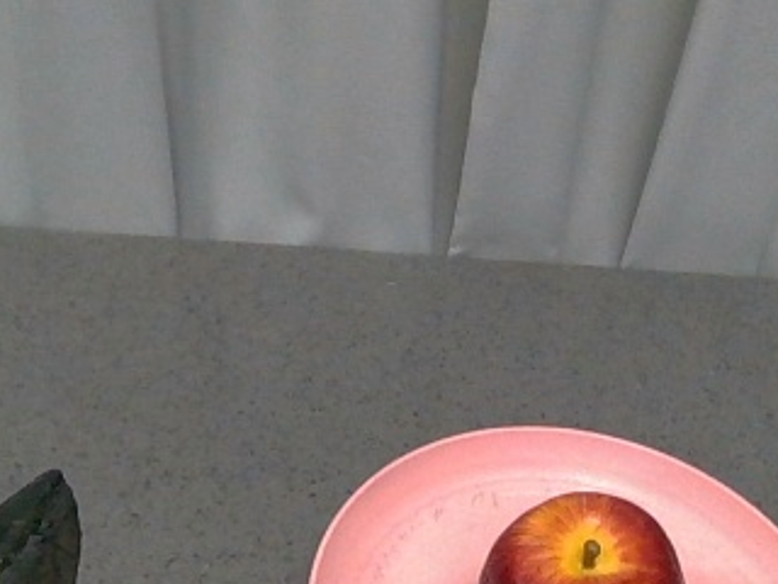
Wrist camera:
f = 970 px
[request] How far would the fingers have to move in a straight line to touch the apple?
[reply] 28.4 cm from the fingertips.
